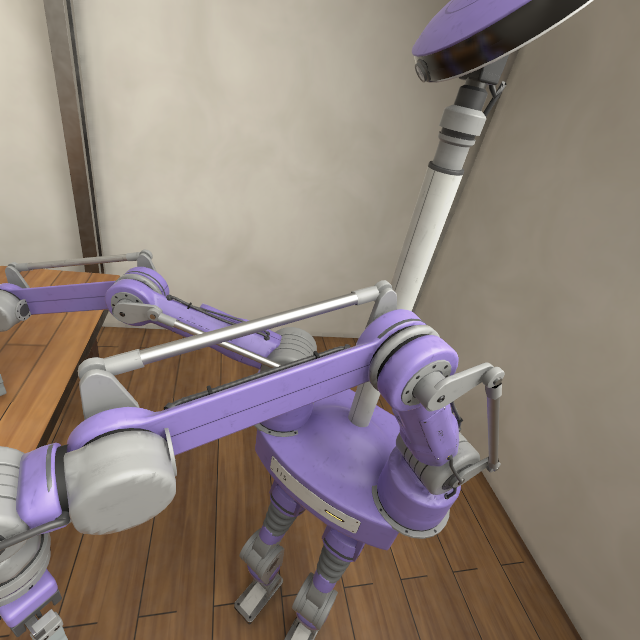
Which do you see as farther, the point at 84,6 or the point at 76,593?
the point at 84,6

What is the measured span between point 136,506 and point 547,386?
1.78 meters

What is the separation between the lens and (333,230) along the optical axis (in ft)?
7.61

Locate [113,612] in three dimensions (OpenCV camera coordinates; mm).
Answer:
(-681, 964, 1243)

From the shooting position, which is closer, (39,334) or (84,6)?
(39,334)

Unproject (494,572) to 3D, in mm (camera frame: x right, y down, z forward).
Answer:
(741, 1072, 1600)

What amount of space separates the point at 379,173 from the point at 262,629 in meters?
2.16

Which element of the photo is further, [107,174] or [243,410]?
[107,174]

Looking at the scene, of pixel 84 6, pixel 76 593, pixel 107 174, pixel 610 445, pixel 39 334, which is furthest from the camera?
pixel 107 174

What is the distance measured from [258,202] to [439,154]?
1737 mm

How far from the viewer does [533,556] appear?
168.7 cm

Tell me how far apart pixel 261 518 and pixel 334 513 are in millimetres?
957

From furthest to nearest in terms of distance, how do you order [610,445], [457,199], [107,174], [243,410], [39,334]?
1. [457,199]
2. [107,174]
3. [610,445]
4. [39,334]
5. [243,410]

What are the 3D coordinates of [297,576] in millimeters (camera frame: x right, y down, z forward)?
(-86, 979, 1439)

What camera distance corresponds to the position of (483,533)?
68.44 inches

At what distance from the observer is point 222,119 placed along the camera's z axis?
6.127ft

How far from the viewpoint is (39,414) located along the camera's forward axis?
35.96 inches

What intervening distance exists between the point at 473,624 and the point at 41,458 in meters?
1.73

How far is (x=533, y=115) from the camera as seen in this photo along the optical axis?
5.996 feet

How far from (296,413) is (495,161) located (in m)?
1.92

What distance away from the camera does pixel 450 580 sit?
153.8cm

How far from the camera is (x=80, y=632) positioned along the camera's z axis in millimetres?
1186

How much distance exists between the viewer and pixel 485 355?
205.6 cm
